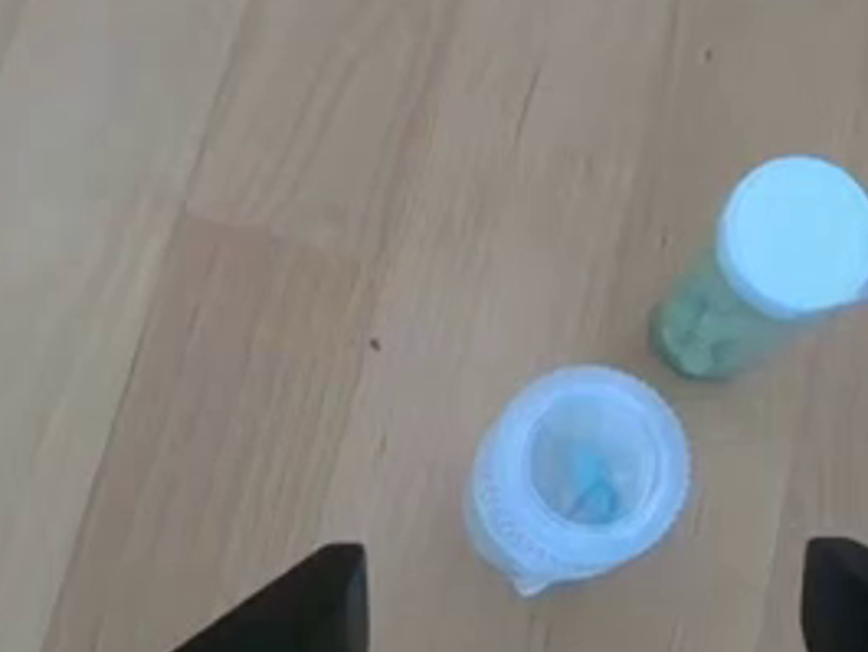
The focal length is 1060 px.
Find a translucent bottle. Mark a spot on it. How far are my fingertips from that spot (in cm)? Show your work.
Where the fingertips would meet: pixel (607, 598), depth: about 10.9 cm
Translucent bottle: pixel (787, 263), depth: about 17.1 cm
Ahead = object depth - fingertip depth = 17.1 - 10.9 = 6.2 cm
Right of the fingertips: about 3.5 cm
Down from the fingertips: about -4.3 cm
Straight-line distance = sqrt(ahead^2 + right^2 + down^2) = sqrt(6.2^2 + 3.5^2 + (-4.3)^2) = 8.3 cm
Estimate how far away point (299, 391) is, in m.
0.223
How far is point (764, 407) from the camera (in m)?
0.230
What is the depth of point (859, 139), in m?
0.244
